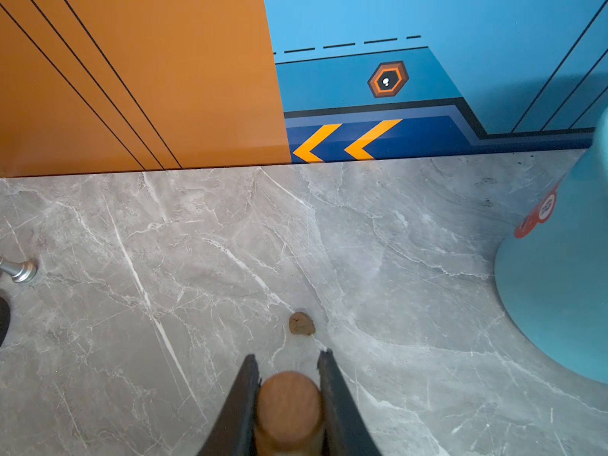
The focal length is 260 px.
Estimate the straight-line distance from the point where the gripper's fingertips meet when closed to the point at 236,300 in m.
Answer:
0.24

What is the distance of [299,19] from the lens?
26.0 centimetres

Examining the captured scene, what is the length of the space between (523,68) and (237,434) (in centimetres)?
42.4

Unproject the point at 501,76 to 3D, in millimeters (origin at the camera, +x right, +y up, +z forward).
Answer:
(233, 168, 313)

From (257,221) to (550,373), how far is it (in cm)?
35.3

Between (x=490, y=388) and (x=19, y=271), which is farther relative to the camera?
(x=19, y=271)

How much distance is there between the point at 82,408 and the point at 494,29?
1.929 ft

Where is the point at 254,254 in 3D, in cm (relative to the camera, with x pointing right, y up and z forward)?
(-6.9, -3.3, 34.5)

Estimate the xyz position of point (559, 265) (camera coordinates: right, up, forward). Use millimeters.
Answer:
(196, -27, 208)

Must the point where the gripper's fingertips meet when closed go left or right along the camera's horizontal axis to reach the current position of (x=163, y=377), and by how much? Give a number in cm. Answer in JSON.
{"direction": "left", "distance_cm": 15.6}

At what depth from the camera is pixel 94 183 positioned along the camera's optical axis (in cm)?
43.0

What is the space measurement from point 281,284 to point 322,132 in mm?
215

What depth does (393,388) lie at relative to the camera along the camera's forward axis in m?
0.27

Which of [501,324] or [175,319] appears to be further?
[175,319]

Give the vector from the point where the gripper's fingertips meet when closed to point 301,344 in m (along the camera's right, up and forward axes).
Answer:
(0.001, -0.073, 0.196)

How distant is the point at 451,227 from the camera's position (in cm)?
33.9

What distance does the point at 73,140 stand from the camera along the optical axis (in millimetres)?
396

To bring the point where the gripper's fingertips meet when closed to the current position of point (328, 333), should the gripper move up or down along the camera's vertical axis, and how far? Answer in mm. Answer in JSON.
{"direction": "down", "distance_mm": 62}

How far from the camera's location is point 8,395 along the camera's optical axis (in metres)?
0.29

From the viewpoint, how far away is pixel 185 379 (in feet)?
0.93

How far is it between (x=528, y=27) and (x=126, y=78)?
0.46 meters

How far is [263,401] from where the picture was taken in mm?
72

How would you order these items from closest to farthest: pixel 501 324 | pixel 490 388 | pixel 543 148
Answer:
pixel 490 388
pixel 501 324
pixel 543 148

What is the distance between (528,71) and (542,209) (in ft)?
0.59

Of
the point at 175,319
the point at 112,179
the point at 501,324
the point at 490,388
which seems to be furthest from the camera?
the point at 112,179

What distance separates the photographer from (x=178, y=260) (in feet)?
1.15

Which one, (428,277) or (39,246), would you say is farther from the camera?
(39,246)
